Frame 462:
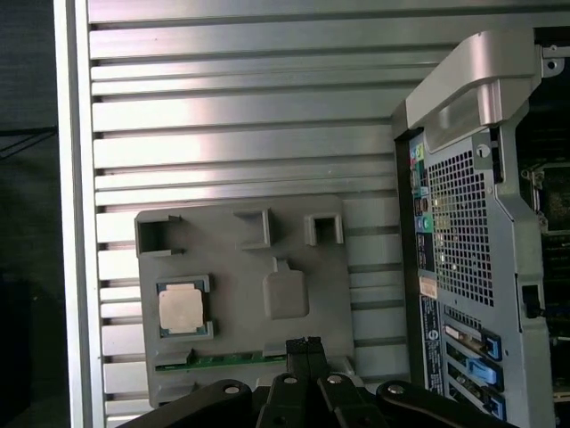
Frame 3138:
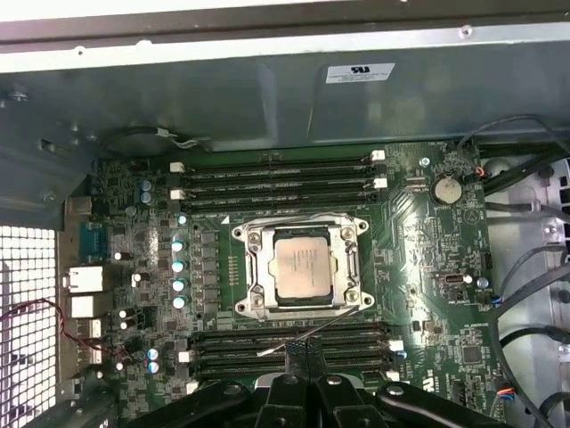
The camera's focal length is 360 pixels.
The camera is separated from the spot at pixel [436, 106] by 208mm.
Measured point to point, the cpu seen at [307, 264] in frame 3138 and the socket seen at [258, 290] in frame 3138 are 41mm apart.
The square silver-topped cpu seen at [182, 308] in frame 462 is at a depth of 353mm.
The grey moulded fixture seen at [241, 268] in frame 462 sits 371mm from the camera.
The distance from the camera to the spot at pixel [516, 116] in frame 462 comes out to 229mm.
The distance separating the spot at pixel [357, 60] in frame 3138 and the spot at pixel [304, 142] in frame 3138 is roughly 114mm.
